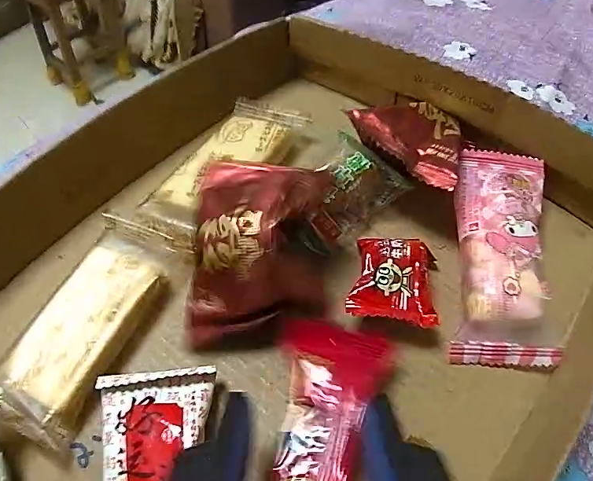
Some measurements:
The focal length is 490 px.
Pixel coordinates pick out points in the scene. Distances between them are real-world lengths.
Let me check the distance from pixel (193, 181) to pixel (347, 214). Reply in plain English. The Euclidean distance from pixel (193, 181) to pixel (347, 214) measures 6.6 cm.
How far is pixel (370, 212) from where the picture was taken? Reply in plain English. Looking through the camera, pixel (370, 212) is about 19.3 cm away.
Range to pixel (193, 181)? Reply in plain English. Pixel (193, 181) has a depth from the camera of 19.8 cm.
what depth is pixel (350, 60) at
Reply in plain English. Looking through the camera, pixel (350, 60) is about 24.0 cm away.
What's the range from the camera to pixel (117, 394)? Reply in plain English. The depth of pixel (117, 394) is 14.1 cm.
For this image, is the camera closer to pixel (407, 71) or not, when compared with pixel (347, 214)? No
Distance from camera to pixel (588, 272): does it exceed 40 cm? No
